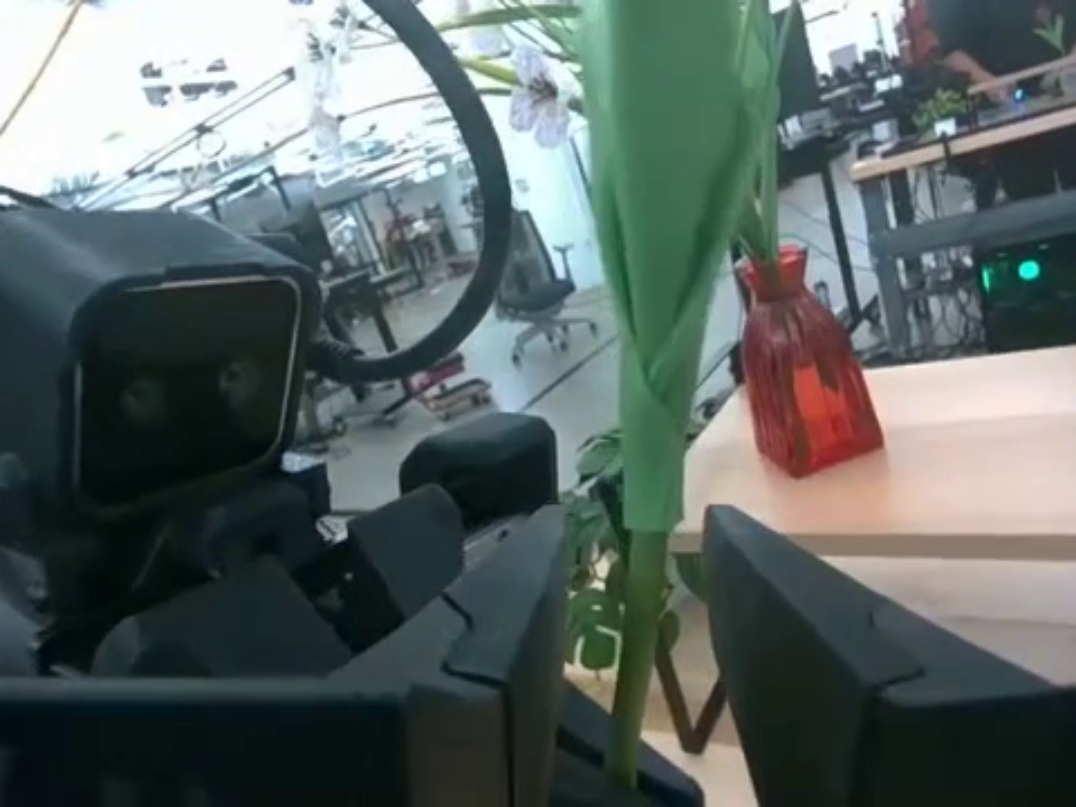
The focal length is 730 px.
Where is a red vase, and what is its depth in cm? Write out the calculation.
Position in the image: (812, 406)
Opposite edges: (768, 281), (827, 465)
Size in the image = √((827 − 768)² + (465 − 281)²) = 193 px
Physical size ≈ 9.8 cm
Distance from the camera = focal length × physical size / size in the image = 730 × 9.8 / 193 = 37.1 cm
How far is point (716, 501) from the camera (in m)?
0.38
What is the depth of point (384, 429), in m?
4.42
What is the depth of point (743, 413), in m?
0.47
